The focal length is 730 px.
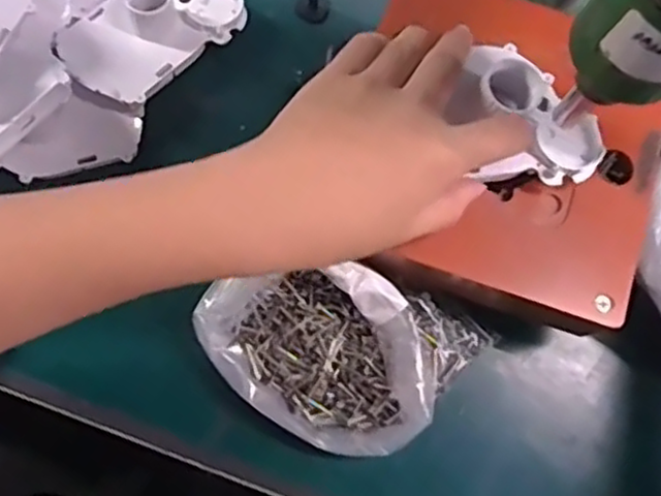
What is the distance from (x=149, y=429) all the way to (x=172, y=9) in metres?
0.235

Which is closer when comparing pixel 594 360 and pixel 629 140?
pixel 629 140

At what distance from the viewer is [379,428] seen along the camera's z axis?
1.227 ft

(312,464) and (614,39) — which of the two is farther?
(312,464)

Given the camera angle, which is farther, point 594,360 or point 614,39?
point 594,360

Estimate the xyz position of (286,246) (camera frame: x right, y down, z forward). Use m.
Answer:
(-0.017, -0.001, 0.279)

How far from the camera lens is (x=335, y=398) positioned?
38.0 centimetres

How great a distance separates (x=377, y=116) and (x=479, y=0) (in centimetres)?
13.6

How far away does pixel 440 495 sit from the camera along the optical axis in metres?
0.387

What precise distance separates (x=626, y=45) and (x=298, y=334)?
0.224m

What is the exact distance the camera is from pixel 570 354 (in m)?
0.416

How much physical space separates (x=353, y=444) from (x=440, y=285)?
3.62 inches

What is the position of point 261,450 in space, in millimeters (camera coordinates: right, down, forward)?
(-35, 101, 377)

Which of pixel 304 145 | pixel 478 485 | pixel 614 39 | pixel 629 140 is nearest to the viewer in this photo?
pixel 614 39

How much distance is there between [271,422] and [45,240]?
0.154m

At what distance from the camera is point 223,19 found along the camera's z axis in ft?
1.370

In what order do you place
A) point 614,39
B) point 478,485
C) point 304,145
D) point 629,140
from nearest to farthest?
point 614,39 < point 304,145 < point 629,140 < point 478,485

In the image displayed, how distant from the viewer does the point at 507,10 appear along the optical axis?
14.63 inches

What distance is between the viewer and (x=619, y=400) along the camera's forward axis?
0.411 m

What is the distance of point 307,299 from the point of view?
39.1cm

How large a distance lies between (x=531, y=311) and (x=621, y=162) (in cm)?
9.1

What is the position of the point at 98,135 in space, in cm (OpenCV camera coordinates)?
(-13.2, -6.4, 40.8)

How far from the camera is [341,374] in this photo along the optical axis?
384 millimetres
